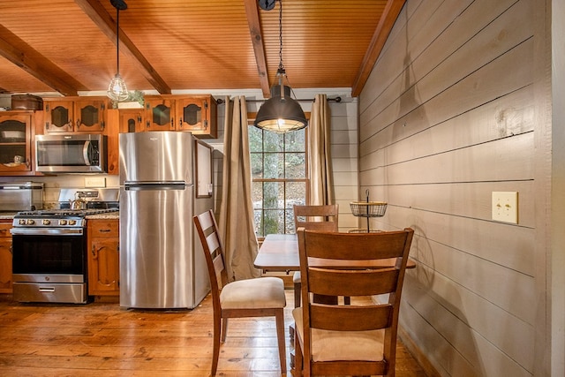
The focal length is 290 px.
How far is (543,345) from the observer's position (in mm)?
981

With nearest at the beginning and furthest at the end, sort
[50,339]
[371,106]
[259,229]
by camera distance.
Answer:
1. [50,339]
2. [371,106]
3. [259,229]

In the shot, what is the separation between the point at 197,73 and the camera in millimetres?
3348

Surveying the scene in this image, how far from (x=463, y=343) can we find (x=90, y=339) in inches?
105

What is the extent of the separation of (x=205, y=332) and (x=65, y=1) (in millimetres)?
2896

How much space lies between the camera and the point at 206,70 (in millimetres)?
3273

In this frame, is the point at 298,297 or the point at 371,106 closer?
the point at 298,297

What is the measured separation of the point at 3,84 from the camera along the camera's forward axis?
3.51 meters

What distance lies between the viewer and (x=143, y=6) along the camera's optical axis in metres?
2.30

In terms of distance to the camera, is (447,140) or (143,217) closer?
(447,140)

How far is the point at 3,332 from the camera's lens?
2461 millimetres

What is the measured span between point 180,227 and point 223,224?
702 millimetres

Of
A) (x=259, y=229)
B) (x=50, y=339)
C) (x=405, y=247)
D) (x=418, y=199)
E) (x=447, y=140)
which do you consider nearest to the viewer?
(x=405, y=247)

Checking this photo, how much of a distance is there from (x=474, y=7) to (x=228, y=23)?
74.6 inches

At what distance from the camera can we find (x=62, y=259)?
117 inches

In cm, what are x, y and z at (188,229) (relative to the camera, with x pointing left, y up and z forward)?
(93, -41, 284)

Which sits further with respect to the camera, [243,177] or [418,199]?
[243,177]

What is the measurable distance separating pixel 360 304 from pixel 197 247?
1.77 meters

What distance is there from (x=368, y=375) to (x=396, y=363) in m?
0.90

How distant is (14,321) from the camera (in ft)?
8.72

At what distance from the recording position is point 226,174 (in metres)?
3.50

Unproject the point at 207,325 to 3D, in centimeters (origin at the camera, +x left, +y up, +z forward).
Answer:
(67, -122, 257)

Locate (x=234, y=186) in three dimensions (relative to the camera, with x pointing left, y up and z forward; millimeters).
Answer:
(583, 21, 3488)
